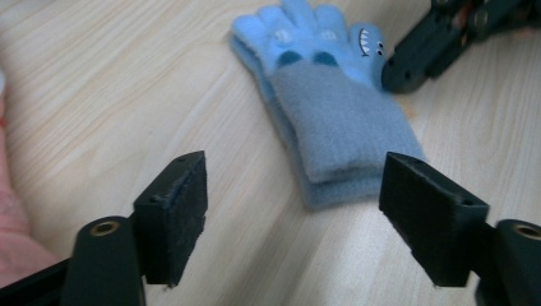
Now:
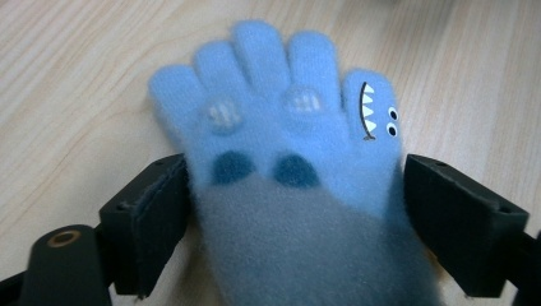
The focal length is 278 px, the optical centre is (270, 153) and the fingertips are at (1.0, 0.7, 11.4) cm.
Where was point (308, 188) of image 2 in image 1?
[332, 66]
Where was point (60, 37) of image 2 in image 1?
out of view
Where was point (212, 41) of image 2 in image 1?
[268, 5]
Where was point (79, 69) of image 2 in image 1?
[181, 15]
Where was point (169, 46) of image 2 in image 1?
[240, 9]
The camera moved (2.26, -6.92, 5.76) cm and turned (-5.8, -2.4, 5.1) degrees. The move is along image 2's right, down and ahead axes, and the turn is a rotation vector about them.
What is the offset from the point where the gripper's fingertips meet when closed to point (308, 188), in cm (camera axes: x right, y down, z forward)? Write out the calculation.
Same point in image 1: (332, 66)
Lens distortion: small
Without the rotation = (332, 66) rotated by (5.8, 2.4, -5.1) degrees = (337, 27)
Disparity in y = 27 - 188 = -161 px
Pixels from centre = 27 - 153 = -126 px
Depth = (focal length · move down - pixels from centre · move ahead) / disparity = (278 · (-6.92) - (-126) · 5.76) / (-161) = (-1923.76 - (-725.76)) / (-161) = -1198 / (-161) = 7.4 cm
Right of the camera = (x - centre x) · depth / focal length = (308 - 270) · 7.4 / 278 = 1.0 cm
Down from the camera = (y - centre y) · depth / focal length = (188 - 153) · 7.4 / 278 = 0.9 cm
From the fingertips = (right, down, depth) - fingertips = (1.0, 0.9, 7.4) - (1.0, 0.7, 11.4) = (0.0, 0.2, -4.0) cm
Between the fingers? maybe
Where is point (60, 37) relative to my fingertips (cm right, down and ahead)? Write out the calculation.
Same point in image 1: out of view, so can't triangulate
Depth by eye ≈ 12.5 cm
Right of the camera ≈ -9.6 cm
Down from the camera ≈ -5.3 cm
From the fingertips = (right, down, depth) - fingertips = (-9.6, -5.3, 12.5) - (1.0, 0.7, 11.4) = (-10.6, -6.0, 1.1) cm
Between the fingers? no
